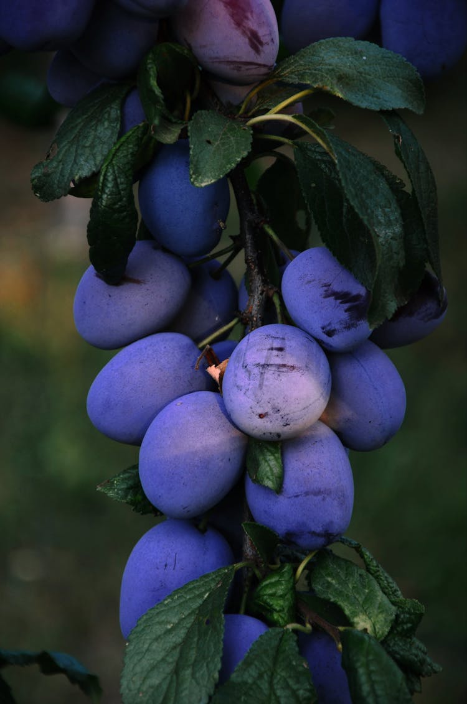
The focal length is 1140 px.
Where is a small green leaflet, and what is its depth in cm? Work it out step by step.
Location: (418, 182)
Edge pixels: (396, 113), (440, 279)
Span in the image = sqrt((440 - 396)^2 + (279 - 113)^2) = 172 px
Actual span ≈ 5.8 cm
Depth = focal length * actual span / span in the image = 1140 * 5.8 / 172 = 38.4 cm
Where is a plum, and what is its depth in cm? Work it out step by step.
Location: (307, 490)
Edge pixels: (289, 541), (329, 428)
Span in the image = sqrt((329 - 289)^2 + (541 - 428)^2) = 120 px
Actual span ≈ 4.1 cm
Depth = focal length * actual span / span in the image = 1140 * 4.1 / 120 = 39.0 cm
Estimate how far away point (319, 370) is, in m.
0.378
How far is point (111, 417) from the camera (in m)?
0.413
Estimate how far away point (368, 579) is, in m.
0.387
